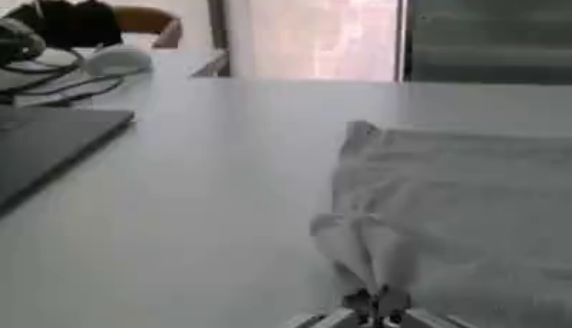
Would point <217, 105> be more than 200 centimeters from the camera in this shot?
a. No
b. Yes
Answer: a. No
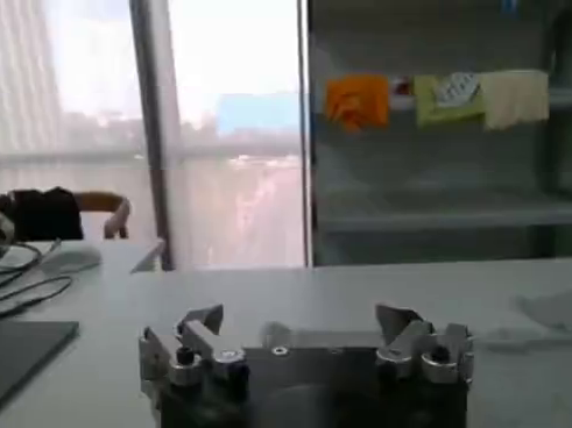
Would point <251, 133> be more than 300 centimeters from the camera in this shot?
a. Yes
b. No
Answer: b. No
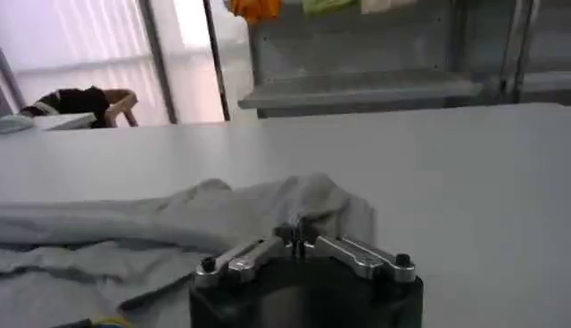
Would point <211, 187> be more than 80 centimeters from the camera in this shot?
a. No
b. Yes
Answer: a. No
